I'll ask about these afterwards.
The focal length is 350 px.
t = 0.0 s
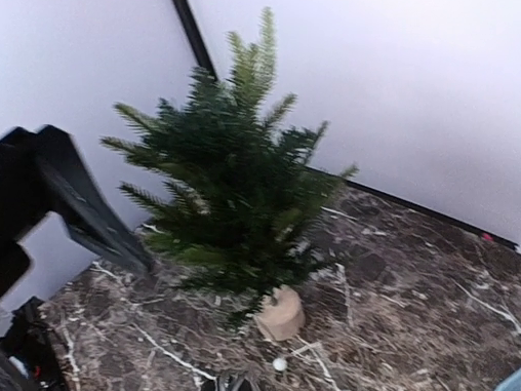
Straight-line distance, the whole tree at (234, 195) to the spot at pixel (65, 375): 533 millimetres.
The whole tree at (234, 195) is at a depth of 322 millimetres.
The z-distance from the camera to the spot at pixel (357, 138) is 704 millimetres.
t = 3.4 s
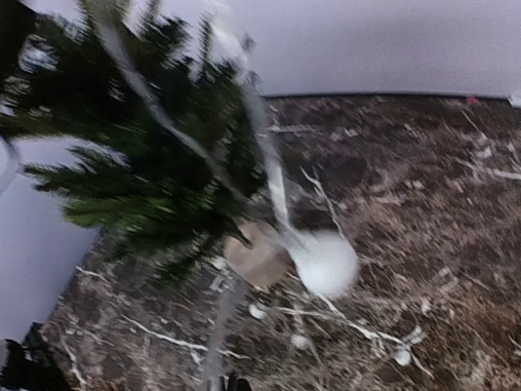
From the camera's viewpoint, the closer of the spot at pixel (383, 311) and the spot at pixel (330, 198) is the spot at pixel (383, 311).
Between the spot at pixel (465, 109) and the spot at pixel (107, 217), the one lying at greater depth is the spot at pixel (465, 109).
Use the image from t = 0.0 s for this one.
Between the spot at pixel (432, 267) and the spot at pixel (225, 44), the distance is 678 millimetres.
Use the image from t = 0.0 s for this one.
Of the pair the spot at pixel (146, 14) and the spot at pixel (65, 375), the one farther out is the spot at pixel (146, 14).
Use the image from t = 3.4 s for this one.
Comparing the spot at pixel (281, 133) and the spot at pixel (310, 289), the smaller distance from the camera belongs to the spot at pixel (310, 289).
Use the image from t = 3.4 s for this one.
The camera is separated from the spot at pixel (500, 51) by 401 millimetres.
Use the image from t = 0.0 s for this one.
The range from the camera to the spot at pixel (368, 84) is 603 millimetres.
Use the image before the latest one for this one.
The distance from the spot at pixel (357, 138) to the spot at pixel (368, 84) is 131 millimetres.
